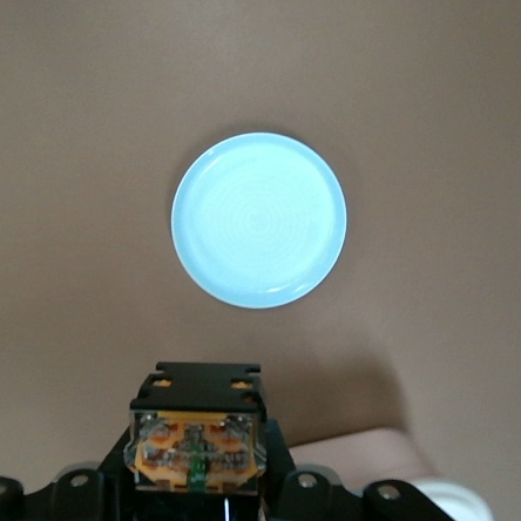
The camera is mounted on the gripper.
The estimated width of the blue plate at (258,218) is 18.7 cm.
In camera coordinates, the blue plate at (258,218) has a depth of 49.7 cm.
